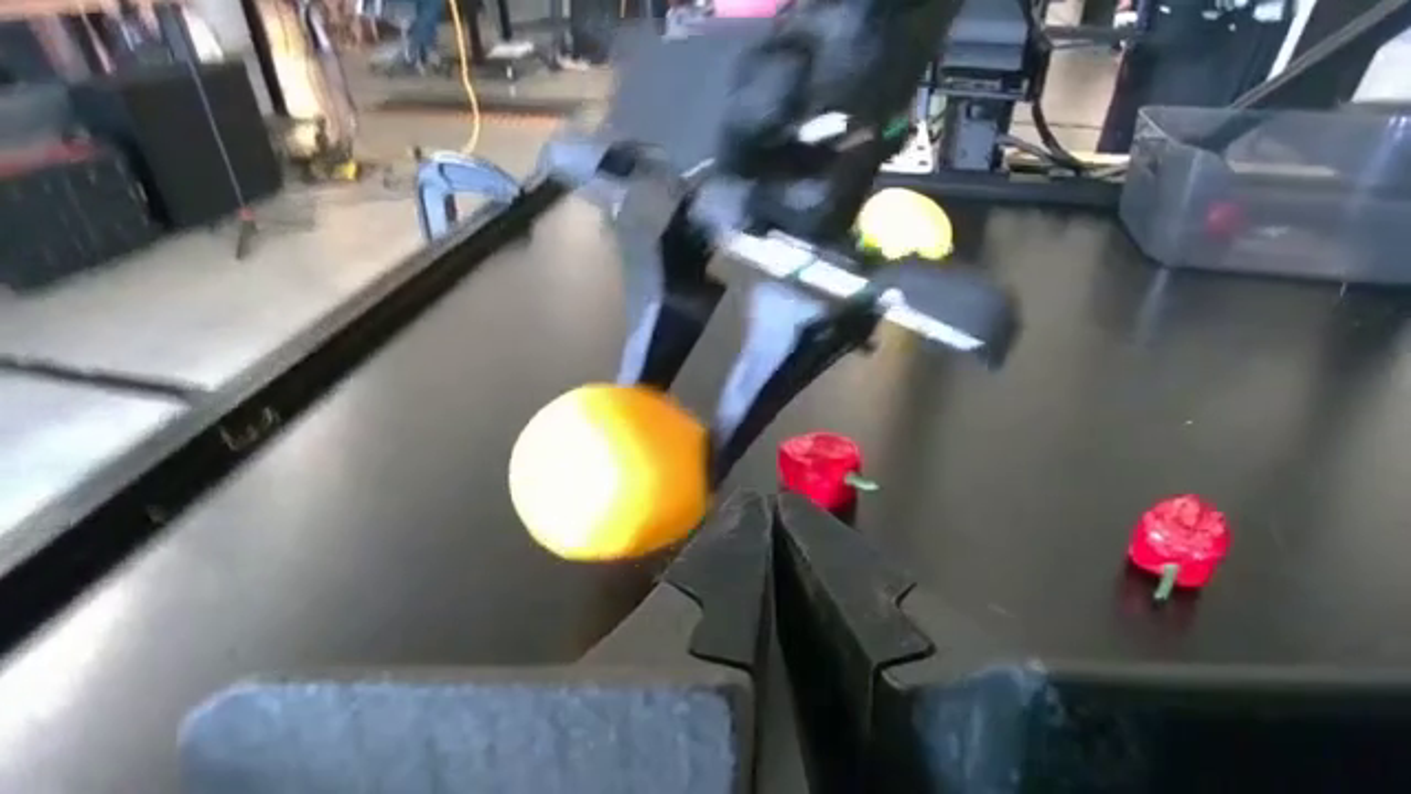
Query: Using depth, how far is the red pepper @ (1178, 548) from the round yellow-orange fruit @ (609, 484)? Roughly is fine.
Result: Around 20 cm
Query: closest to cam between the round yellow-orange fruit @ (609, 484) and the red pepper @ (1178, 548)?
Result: The round yellow-orange fruit
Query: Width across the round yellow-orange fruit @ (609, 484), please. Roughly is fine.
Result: Around 6 cm
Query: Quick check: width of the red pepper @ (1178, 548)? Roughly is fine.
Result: Around 3 cm
